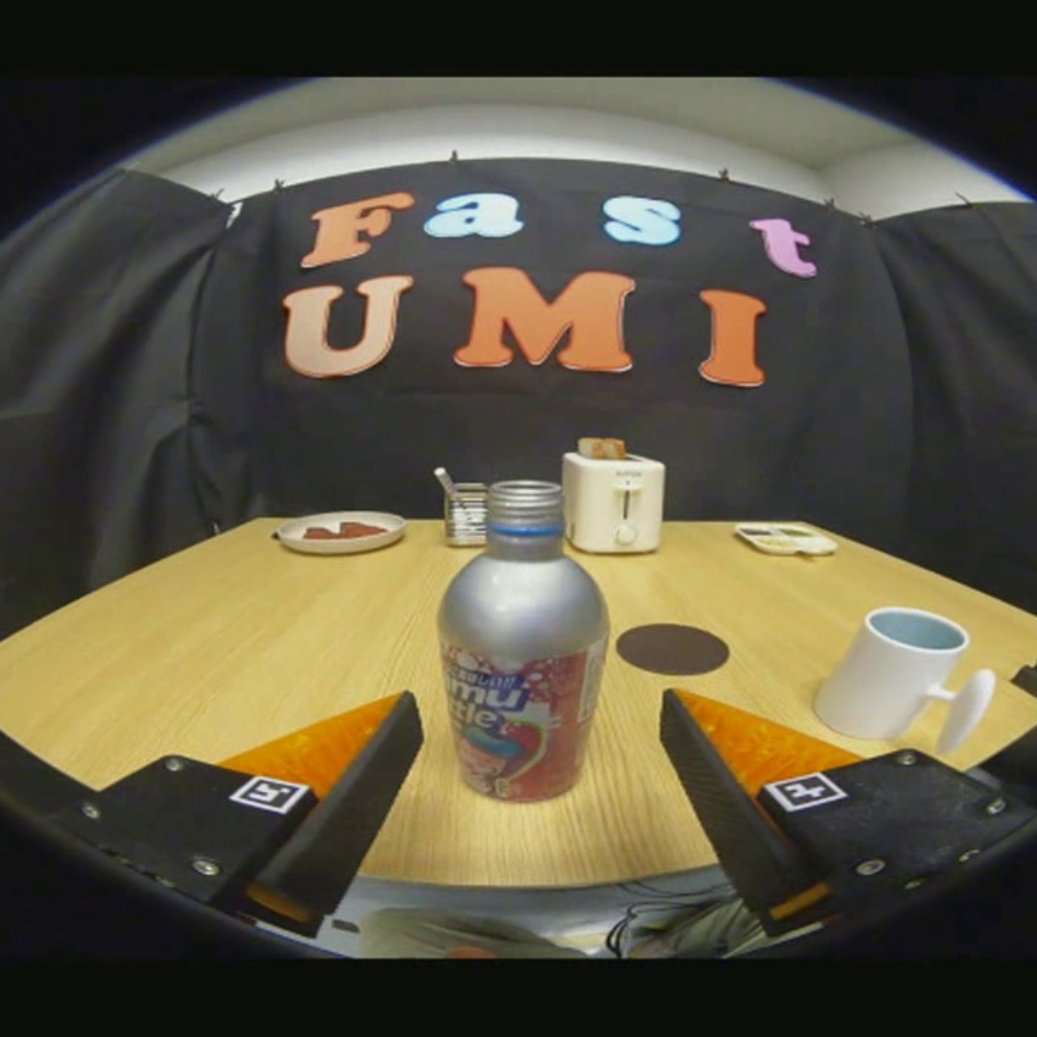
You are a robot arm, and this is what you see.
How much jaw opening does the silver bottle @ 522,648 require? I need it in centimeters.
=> About 6.3 centimeters, judging by the image.
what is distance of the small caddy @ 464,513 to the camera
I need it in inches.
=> Roughly 25.6 inches.
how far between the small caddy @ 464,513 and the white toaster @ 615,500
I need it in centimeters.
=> Around 20.8 centimeters.
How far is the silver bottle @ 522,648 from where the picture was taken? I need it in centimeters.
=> That's 16.0 centimeters.
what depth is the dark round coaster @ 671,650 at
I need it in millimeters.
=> I'd say 349 millimeters.
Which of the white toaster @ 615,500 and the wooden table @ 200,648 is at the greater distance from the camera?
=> the white toaster
